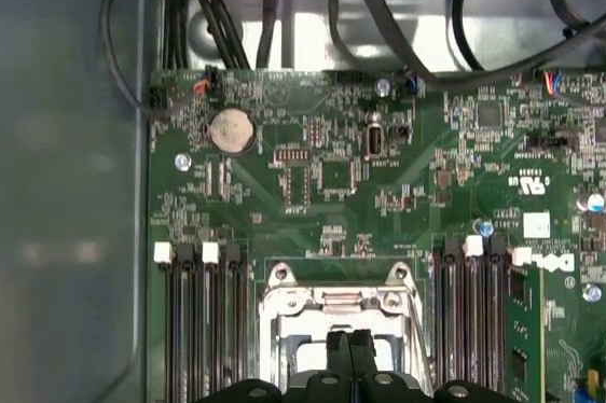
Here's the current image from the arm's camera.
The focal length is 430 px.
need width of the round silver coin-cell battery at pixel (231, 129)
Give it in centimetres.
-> 2.2 centimetres
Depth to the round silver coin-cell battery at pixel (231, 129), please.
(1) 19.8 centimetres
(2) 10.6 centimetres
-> (1)
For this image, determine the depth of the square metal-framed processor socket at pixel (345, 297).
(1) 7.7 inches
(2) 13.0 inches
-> (1)
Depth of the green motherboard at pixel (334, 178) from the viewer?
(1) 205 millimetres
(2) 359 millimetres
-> (1)
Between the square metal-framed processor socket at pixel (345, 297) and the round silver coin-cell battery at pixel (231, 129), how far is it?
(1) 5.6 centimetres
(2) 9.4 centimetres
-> (2)
